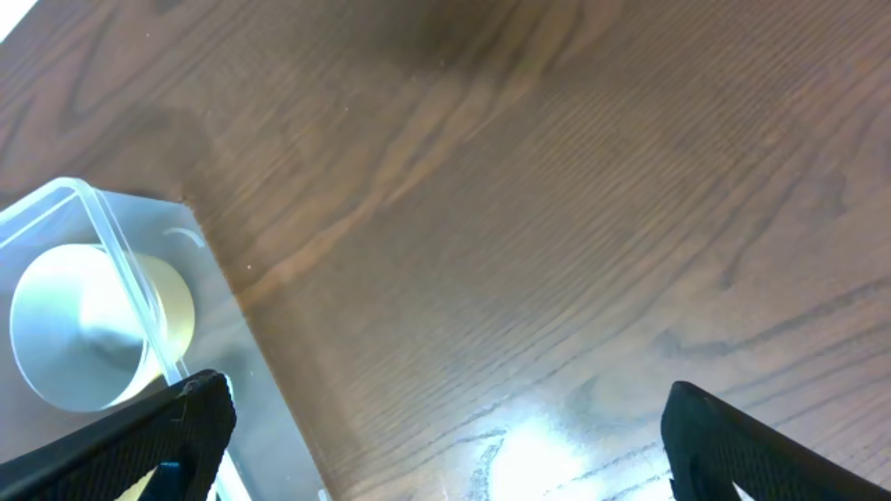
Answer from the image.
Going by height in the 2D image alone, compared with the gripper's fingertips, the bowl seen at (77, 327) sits higher.
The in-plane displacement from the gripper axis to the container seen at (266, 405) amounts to 14.2 centimetres to the left and 19.3 centimetres down.
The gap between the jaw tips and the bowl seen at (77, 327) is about 39.7 centimetres.
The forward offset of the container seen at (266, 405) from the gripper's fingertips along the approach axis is 20.3 centimetres.
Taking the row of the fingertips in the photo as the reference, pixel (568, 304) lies above it.
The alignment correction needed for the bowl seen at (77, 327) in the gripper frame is 29.6 centimetres to the left and 13.7 centimetres down.
